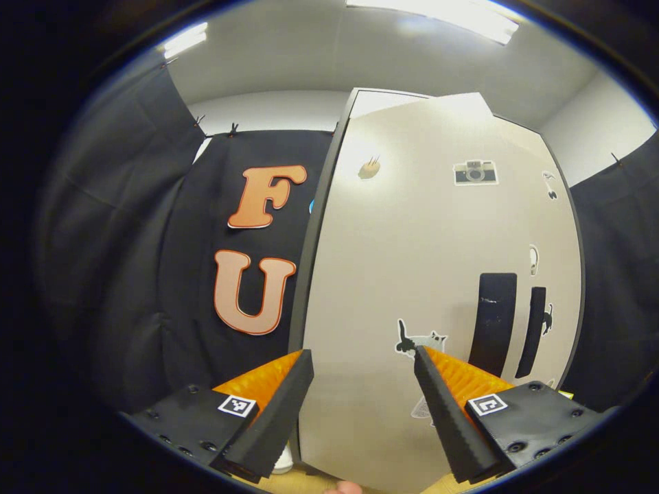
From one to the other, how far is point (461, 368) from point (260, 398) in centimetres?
11.1

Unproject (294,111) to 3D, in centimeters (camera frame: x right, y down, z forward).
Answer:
(-25.9, -95.2, 111.8)

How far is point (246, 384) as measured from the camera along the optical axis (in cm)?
8.9

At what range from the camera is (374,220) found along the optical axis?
265 mm

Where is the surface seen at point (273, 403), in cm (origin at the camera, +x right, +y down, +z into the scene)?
(-3.0, 8.1, 7.4)

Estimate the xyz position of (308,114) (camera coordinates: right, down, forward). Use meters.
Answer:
(-0.160, -0.893, 1.094)

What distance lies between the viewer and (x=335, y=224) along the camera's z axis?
0.29 m

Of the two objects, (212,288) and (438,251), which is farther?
(212,288)

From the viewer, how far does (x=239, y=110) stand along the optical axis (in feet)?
3.66

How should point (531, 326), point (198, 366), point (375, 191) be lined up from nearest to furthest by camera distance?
1. point (531, 326)
2. point (375, 191)
3. point (198, 366)

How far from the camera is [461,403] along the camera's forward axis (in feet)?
0.20

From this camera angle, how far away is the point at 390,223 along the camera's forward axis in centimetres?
25.3

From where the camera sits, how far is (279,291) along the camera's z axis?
2.307 ft

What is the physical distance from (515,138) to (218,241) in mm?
1015

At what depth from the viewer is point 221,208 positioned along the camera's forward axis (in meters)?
0.84

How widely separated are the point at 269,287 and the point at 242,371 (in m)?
0.42

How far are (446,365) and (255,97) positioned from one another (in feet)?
6.01

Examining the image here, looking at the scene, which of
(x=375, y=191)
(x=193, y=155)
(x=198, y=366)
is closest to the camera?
(x=375, y=191)

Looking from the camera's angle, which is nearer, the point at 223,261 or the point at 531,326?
the point at 531,326

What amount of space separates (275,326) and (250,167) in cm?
75.6

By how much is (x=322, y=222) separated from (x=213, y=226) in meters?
0.72

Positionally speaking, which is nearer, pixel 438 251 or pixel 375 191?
pixel 438 251

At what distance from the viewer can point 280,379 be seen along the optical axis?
100 mm
